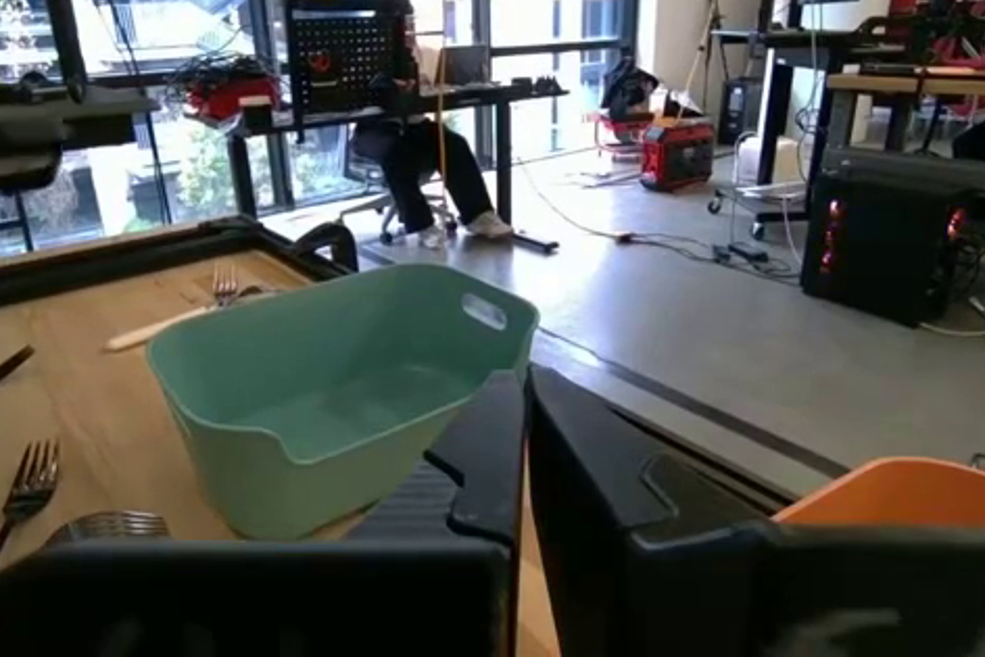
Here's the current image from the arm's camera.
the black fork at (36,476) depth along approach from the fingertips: 0.24 metres
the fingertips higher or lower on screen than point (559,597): higher
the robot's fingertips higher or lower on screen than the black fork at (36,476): higher
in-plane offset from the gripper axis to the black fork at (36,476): left: 0.26 metres, down: 0.19 metres
